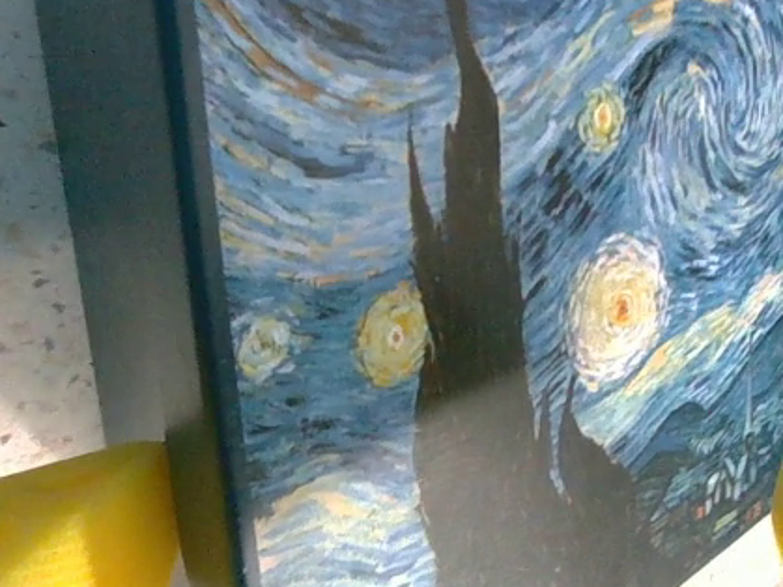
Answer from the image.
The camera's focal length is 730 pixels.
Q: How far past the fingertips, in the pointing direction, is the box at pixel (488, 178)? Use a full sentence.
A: Looking down the gripper's axis, the fingertips are behind the box at pixel (488, 178) by 0.012 metres.
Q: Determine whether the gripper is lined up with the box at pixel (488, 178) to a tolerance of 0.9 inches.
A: no
